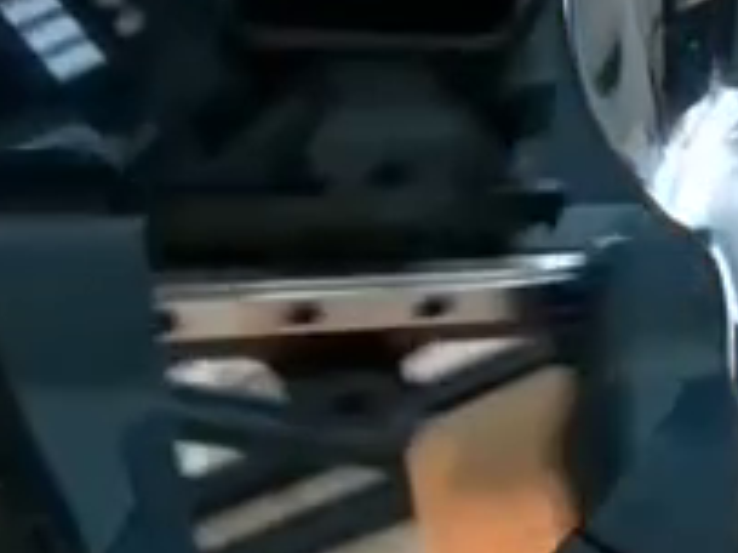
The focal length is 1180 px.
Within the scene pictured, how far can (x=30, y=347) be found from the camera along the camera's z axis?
152 millimetres

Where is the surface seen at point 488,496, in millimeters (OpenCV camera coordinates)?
(55, 98, 534)

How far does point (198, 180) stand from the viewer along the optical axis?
0.182 metres

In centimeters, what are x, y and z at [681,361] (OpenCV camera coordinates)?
(4.6, 1.3, 17.0)

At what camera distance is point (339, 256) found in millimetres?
190

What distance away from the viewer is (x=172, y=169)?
7.15 inches

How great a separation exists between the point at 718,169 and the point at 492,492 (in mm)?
439

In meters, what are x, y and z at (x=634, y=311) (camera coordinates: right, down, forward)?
(0.039, 0.005, 0.173)

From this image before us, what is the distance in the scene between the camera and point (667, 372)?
0.169 meters

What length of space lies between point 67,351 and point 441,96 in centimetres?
6.4

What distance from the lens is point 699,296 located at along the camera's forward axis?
0.173 m

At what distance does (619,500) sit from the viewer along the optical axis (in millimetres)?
81

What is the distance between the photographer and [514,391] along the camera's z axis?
1.791 feet

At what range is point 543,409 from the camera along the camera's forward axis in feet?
1.778
